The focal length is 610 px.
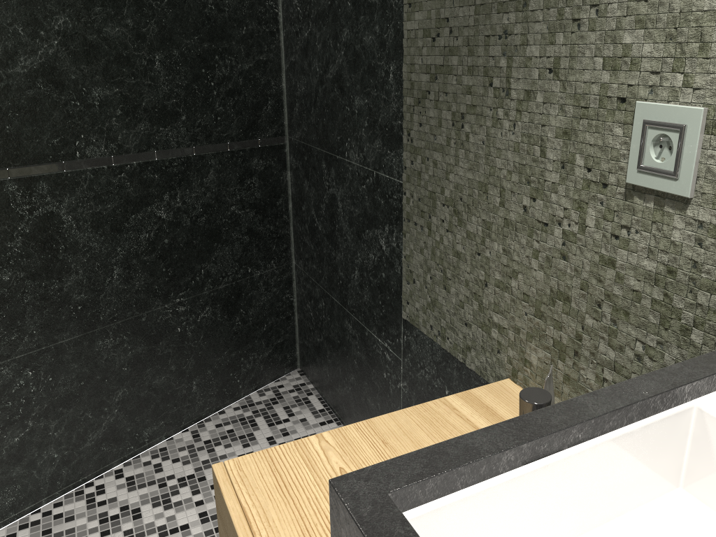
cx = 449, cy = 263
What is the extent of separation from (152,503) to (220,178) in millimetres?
1145

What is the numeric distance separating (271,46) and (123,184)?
2.61 feet

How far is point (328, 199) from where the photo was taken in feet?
7.27

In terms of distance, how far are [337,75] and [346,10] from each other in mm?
213

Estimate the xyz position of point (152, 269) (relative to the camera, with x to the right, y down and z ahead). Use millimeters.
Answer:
(-1033, 20, 2125)

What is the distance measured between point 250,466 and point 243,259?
5.03 feet

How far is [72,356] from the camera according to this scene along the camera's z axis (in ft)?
6.38

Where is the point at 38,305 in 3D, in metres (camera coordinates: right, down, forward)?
(-1.23, 0.13, 1.83)

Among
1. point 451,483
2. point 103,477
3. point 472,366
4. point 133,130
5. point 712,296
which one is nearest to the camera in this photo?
point 451,483

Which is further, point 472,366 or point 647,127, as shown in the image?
point 472,366

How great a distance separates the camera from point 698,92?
2.84 feet

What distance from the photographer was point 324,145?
218 centimetres

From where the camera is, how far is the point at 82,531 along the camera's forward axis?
1.86m

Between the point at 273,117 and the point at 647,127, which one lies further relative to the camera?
the point at 273,117

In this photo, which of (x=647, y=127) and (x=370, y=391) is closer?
(x=647, y=127)

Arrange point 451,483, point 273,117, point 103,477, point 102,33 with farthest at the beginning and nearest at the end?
point 273,117 > point 103,477 > point 102,33 > point 451,483

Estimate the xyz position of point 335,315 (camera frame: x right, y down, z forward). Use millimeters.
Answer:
(-437, 198, 2334)

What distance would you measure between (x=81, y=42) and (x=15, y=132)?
33 cm

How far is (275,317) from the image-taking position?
267cm

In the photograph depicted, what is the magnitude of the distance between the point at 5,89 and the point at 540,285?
1.53 meters

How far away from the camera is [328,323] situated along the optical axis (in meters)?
2.42

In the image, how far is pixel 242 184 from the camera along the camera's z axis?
238 cm

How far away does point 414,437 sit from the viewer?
1153 mm
